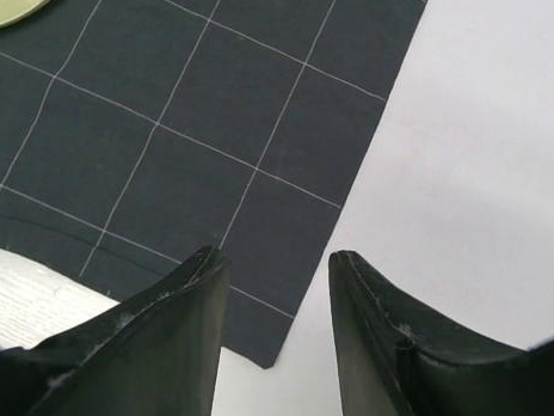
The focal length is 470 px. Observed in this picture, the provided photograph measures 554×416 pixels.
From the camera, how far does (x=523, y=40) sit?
40.0 cm

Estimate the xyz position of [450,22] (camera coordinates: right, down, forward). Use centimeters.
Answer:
(15.0, -16.1, 39.8)

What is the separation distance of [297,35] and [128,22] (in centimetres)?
14.0

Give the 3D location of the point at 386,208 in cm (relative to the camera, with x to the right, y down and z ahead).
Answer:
(8.9, 0.0, 37.9)

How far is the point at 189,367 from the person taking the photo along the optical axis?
0.09m

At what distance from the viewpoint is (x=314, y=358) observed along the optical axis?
0.36 meters

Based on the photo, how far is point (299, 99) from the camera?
384mm

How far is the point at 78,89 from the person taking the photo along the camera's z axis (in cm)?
37.4

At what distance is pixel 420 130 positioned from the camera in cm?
38.7

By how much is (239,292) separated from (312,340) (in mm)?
68

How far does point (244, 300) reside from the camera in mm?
366

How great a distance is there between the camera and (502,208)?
1.263 feet

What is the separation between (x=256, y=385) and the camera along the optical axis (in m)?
0.36

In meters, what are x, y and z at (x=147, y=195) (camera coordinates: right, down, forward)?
(-0.101, -0.010, 0.369)

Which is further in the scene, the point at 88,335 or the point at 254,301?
the point at 254,301

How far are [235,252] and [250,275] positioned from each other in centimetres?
2.1

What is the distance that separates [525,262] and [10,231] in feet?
1.35

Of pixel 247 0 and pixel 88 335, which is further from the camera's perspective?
pixel 247 0

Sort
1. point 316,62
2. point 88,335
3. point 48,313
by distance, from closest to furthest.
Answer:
point 88,335
point 48,313
point 316,62

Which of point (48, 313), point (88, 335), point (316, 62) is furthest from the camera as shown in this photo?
point (316, 62)

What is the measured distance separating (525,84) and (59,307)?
42.4 cm

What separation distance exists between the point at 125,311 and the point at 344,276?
0.05 metres

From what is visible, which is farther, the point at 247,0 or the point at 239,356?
the point at 247,0
